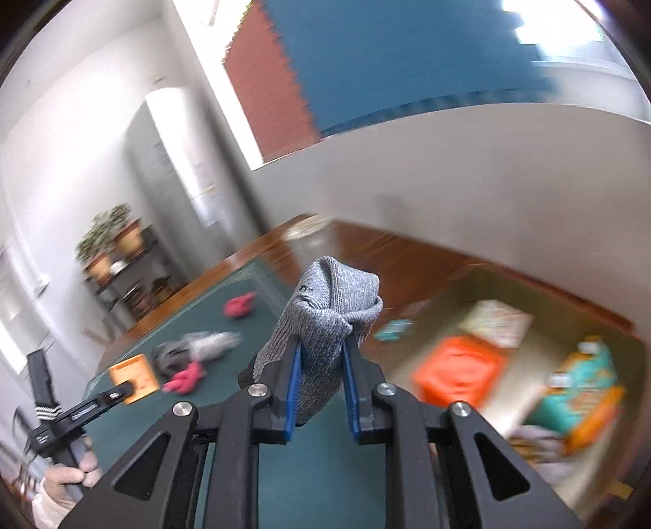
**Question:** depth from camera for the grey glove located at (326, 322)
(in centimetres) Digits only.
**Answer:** 10.5

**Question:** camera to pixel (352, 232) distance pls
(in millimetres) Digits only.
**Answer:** 601

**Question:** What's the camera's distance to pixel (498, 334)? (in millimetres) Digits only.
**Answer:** 175

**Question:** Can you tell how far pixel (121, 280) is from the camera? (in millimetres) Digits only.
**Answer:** 1488

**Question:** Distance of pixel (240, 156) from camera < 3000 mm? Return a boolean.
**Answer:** true

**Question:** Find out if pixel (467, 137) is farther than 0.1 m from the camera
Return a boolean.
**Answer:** true

